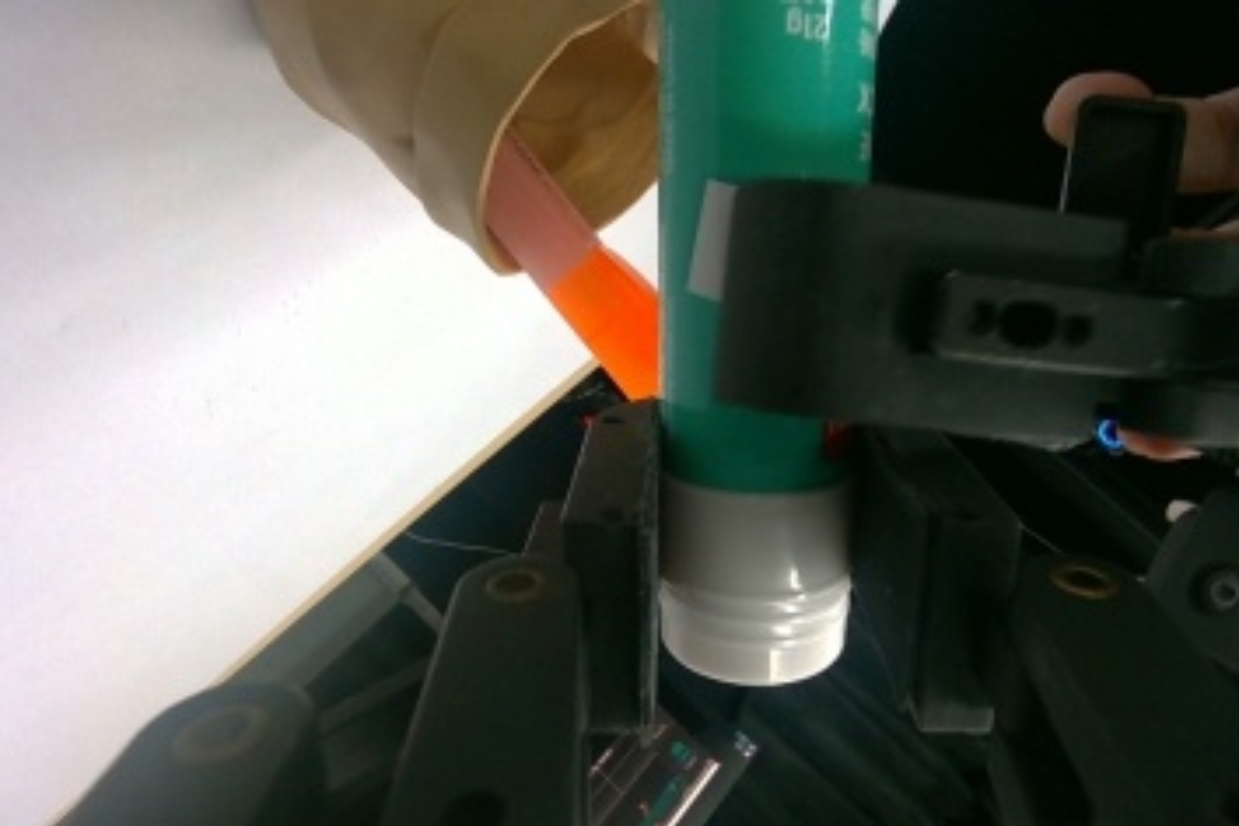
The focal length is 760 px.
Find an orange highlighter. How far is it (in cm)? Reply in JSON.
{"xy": [589, 285], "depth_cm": 15.2}
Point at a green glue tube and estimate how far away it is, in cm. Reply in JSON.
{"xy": [764, 61], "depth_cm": 7.5}
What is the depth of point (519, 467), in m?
1.86
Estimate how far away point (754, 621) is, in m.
0.09
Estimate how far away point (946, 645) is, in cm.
7.1
